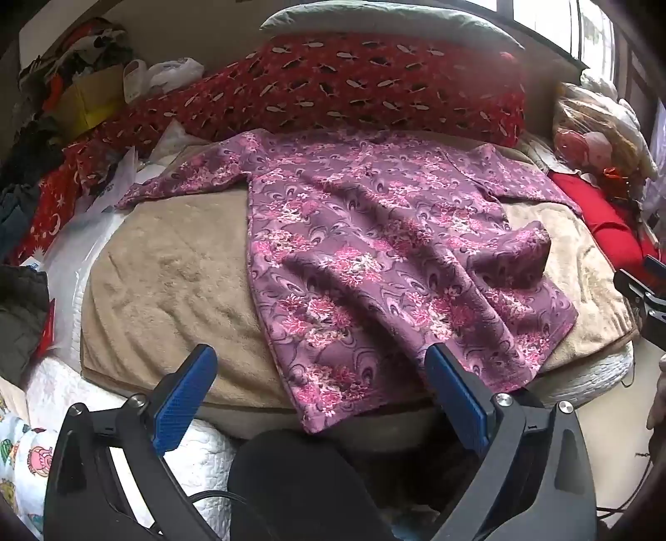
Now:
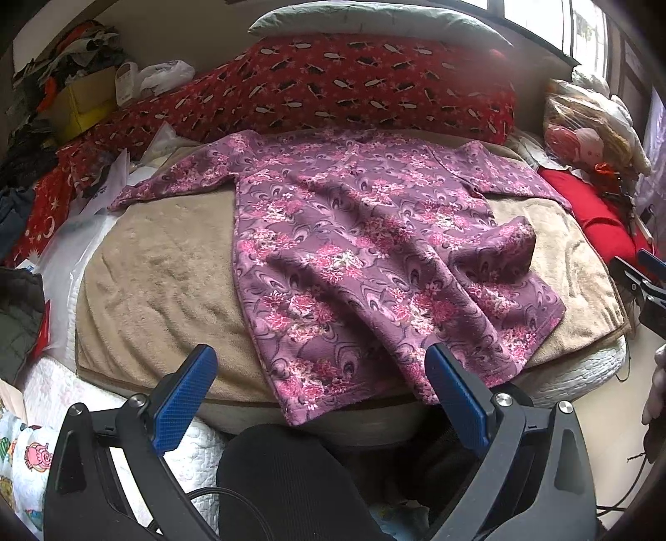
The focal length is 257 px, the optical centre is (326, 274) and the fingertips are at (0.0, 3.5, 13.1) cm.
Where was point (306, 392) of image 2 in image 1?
[323, 399]
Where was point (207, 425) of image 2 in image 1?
[218, 430]
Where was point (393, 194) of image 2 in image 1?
[410, 197]
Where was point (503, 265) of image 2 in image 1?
[519, 270]
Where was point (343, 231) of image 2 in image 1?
[360, 233]
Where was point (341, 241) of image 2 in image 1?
[358, 243]
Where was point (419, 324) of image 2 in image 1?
[438, 329]
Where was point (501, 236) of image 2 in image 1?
[518, 241]
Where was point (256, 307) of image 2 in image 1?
[273, 311]
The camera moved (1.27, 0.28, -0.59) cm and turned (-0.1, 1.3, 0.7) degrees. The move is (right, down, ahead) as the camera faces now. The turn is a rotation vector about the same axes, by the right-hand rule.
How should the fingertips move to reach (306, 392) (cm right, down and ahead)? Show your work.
Same point in image 1: (323, 399)
Lens distortion: too large to triangulate
Estimated depth: about 21.0 cm
Right of the camera: about -1.8 cm
Down from the camera: about 10.4 cm
Offset = (right, down, depth) - fingertips = (-1.8, 10.4, 21.0) - (0.0, 3.5, 13.1) = (-1.8, 6.9, 7.9) cm
Between the fingers? no
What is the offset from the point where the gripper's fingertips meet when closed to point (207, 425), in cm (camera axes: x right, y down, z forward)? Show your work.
Same point in image 1: (218, 430)
Lens distortion: too large to triangulate
Estimated depth: about 24.2 cm
Right of the camera: about -14.1 cm
Down from the camera: about 17.8 cm
Offset = (right, down, depth) - fingertips = (-14.1, 17.8, 24.2) - (0.0, 3.5, 13.1) = (-14.1, 14.3, 11.1) cm
Between the fingers? no
